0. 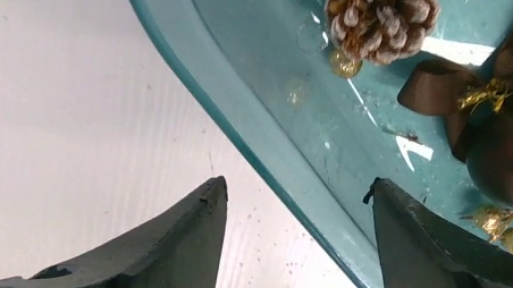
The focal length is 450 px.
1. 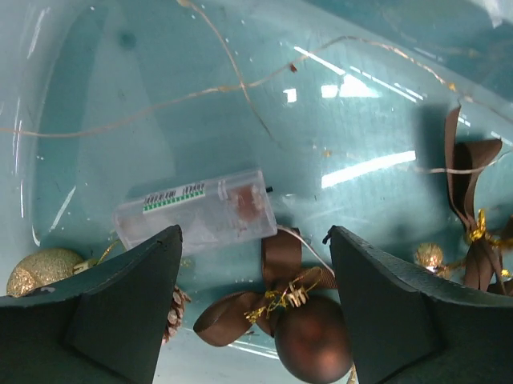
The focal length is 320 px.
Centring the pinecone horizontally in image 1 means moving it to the right.
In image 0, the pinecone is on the right.
